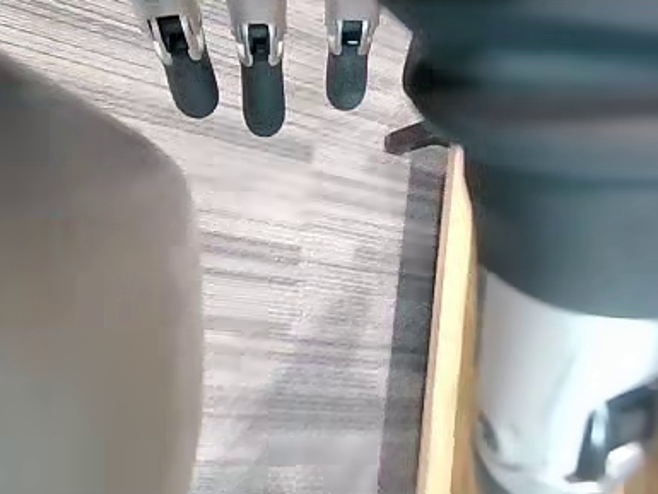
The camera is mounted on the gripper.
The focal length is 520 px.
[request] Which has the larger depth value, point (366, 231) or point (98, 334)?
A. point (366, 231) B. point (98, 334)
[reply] A. point (366, 231)
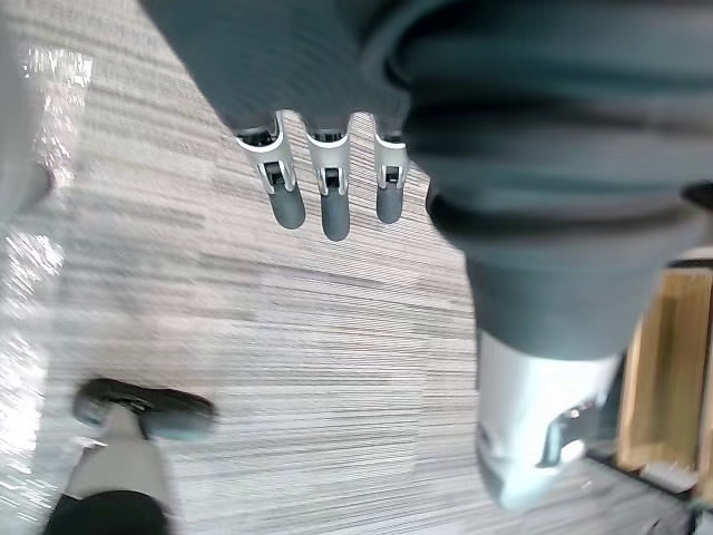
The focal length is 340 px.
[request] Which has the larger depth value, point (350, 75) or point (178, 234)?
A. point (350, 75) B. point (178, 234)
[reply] B. point (178, 234)
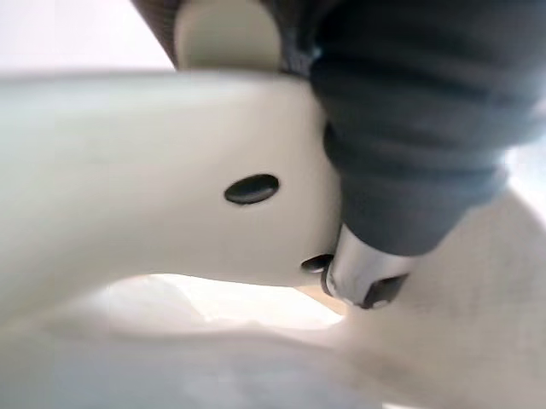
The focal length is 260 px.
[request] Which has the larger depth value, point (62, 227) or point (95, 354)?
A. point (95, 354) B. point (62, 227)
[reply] A. point (95, 354)
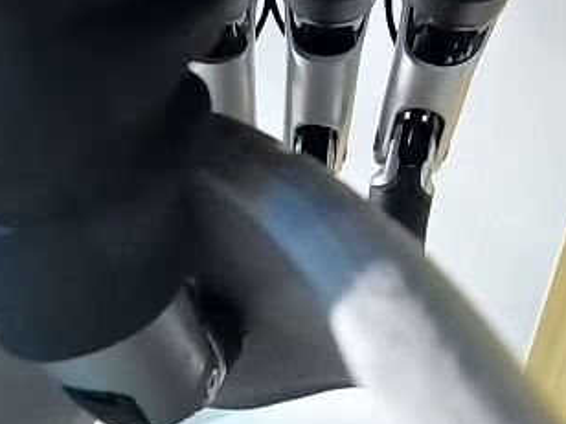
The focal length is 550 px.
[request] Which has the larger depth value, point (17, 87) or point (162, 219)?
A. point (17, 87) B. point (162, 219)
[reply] B. point (162, 219)
